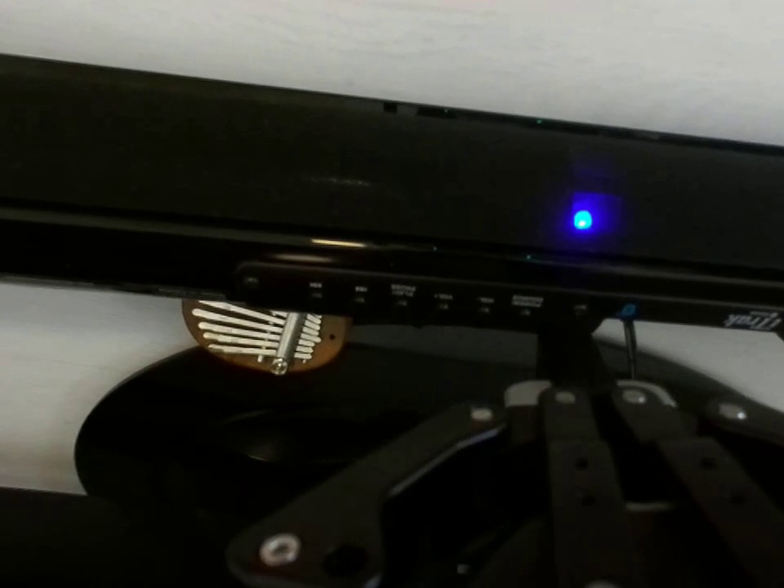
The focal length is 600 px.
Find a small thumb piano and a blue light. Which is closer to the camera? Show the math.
Small thumb piano: pixel (262, 340), depth ~ 25.0 cm
Blue light: pixel (581, 220), depth ~ 18.9 cm
Depths: 18.9 < 25.0
Answer: blue light
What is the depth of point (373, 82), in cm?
23.3
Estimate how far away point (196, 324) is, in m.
0.248
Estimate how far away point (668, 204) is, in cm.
19.5
